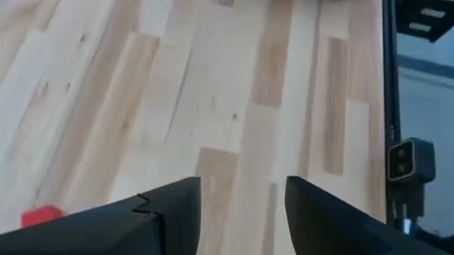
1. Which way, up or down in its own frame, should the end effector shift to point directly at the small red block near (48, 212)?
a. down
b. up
a
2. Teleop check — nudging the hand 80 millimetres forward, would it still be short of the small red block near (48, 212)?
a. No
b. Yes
b
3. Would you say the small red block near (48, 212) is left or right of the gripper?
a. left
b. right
a
